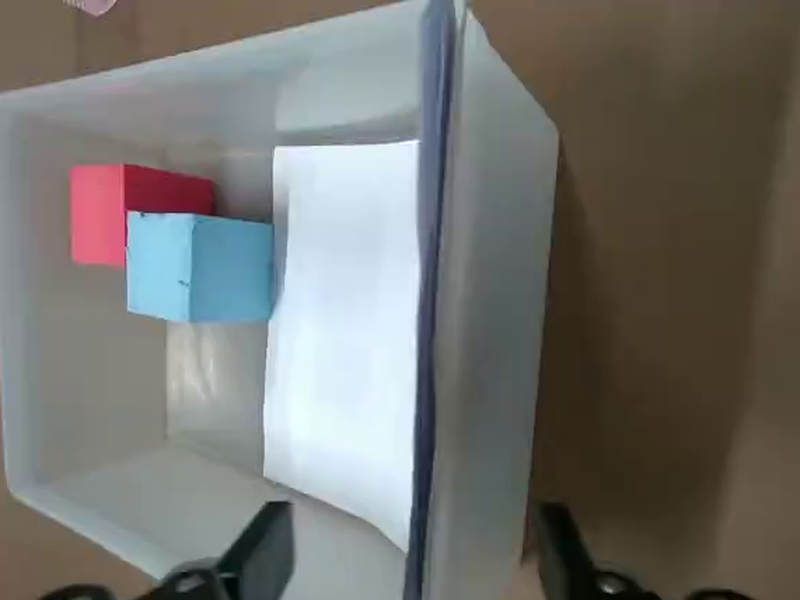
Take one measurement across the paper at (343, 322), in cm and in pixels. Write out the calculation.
Real size: about 21.1 cm
Endpoints: (336, 505), (350, 146)
Apparent size = sqrt((350 - 336)^2 + (505 - 146)^2) = 359 px
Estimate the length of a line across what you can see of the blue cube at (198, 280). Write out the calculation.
Real size: about 5.8 cm
Endpoints: (197, 321), (202, 216)
Apparent size = sqrt((202 - 197)^2 + (321 - 216)^2) = 105 px
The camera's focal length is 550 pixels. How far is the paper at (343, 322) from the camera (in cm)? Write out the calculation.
Distance from the camera = focal length * real size / apparent size = 550 * 21.1 / 359 = 32.3 cm
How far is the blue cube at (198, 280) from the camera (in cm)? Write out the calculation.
Distance from the camera = focal length * real size / apparent size = 550 * 5.8 / 105 = 30.4 cm
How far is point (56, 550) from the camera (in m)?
0.535
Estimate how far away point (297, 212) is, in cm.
32.8
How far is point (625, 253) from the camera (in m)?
0.237
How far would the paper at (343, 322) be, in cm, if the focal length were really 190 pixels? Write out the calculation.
Distance from the camera = focal length * real size / apparent size = 190 * 21.1 / 359 = 11.2 cm
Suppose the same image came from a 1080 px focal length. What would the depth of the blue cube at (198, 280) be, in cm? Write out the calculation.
Distance from the camera = focal length * real size / apparent size = 1080 * 5.8 / 105 = 59.7 cm
